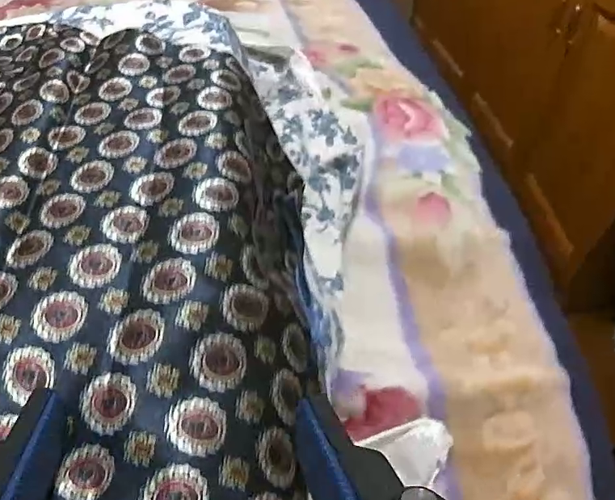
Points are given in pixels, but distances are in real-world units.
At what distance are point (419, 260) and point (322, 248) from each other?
121 millimetres

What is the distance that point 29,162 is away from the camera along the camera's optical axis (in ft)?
0.528

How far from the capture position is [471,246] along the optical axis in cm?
55.4

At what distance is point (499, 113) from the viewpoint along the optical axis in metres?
1.424

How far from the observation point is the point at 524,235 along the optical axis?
0.594 metres

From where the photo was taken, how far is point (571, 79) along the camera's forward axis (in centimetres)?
103.9

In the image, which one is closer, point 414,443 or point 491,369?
point 414,443

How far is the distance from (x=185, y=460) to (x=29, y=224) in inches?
3.72

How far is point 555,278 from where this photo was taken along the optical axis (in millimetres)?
1195

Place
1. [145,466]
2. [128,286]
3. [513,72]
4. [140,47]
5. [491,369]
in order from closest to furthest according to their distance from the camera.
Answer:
[145,466] → [128,286] → [140,47] → [491,369] → [513,72]

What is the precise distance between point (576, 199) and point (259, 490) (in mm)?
1212

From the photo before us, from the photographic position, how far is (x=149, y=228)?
15.0 cm

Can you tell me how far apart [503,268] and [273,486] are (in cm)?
49.0

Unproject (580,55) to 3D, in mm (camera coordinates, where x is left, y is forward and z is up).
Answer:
(-674, 985, 446)

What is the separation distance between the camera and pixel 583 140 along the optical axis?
103.9cm

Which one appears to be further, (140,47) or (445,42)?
(445,42)

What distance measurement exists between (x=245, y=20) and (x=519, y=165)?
0.884 m

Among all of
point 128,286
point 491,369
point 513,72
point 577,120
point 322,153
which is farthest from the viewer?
point 513,72

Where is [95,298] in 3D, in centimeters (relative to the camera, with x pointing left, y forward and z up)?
(5.9, 13.0, -1.4)

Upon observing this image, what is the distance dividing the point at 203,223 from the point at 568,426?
17.25 inches

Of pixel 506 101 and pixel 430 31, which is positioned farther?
pixel 430 31

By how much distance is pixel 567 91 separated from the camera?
1065 millimetres

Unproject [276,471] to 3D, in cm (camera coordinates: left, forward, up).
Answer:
(0.6, 11.6, -5.5)
